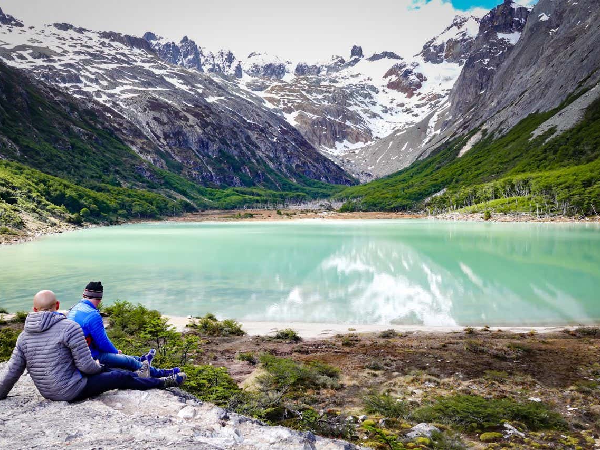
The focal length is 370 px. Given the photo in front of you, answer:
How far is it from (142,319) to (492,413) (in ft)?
44.2

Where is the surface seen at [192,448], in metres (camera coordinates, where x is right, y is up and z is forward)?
(-1.47, -3.06, 4.97)

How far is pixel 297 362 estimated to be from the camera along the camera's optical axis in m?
13.4

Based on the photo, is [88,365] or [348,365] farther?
[348,365]

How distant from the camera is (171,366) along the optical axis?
9815 millimetres

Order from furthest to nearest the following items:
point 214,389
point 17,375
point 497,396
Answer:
point 497,396 > point 214,389 > point 17,375

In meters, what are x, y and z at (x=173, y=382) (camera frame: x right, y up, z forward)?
(-2.55, -3.19, 7.31)

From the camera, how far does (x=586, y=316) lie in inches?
870

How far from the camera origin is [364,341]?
17.4m

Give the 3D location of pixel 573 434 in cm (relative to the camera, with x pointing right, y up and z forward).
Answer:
(627, -483, 867)

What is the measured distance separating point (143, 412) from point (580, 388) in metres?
12.2

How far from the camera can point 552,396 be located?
10.8 meters

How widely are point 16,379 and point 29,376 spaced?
4.62 feet

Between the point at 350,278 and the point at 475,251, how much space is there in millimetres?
25032

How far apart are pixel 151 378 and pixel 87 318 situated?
164 cm

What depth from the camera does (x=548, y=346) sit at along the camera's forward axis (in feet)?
51.4

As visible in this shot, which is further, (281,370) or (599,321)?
(599,321)

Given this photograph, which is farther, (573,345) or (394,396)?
(573,345)

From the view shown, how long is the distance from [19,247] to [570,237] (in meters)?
90.4

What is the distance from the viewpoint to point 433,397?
10.8 m

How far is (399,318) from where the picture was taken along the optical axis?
23143mm

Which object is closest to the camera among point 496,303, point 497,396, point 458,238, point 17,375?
point 17,375

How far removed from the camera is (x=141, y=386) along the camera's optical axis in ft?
22.0
